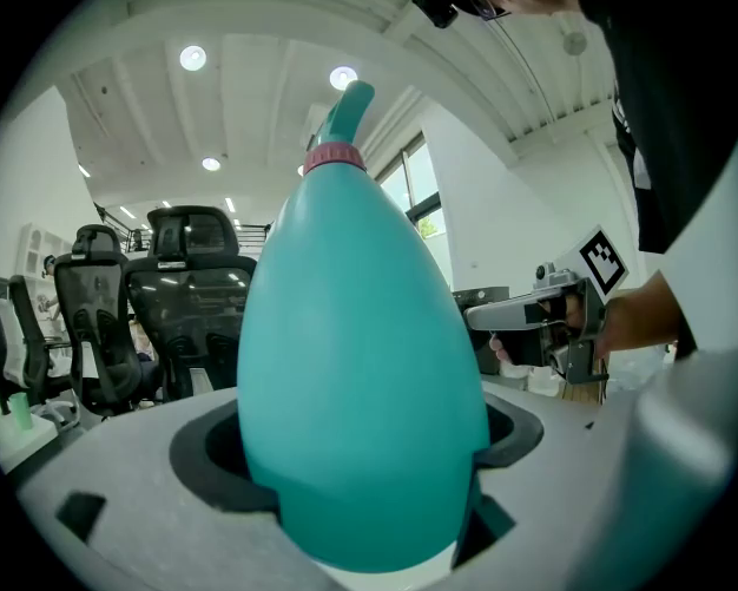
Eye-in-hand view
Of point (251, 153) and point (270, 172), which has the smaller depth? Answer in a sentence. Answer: Point (251, 153) is closest.
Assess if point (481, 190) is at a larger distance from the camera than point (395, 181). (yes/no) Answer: No.
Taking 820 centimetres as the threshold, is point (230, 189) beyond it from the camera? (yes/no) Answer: No.
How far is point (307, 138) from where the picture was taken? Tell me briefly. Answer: Somewhere near 325 centimetres.
